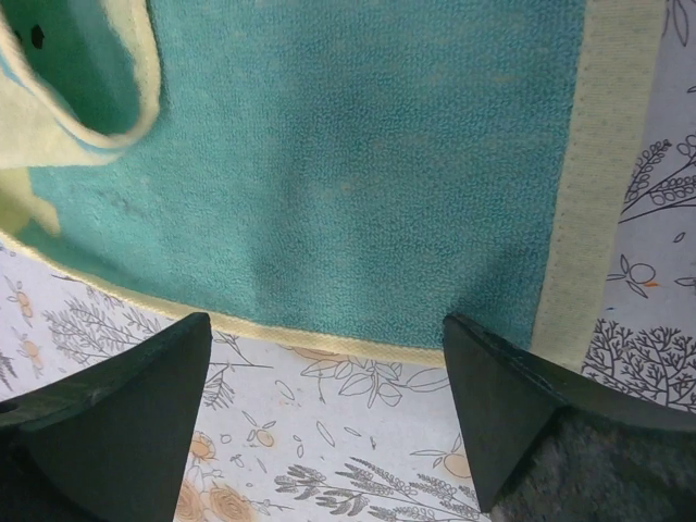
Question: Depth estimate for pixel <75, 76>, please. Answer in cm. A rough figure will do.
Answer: 18 centimeters

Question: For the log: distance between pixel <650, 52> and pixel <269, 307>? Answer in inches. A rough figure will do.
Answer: 5 inches

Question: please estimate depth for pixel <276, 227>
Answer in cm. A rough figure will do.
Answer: 17 centimeters

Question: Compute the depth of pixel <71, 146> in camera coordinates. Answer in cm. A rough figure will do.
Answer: 18 centimeters

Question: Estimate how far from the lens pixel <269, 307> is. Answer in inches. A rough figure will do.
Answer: 7 inches

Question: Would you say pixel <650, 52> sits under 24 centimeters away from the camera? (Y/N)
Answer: Y

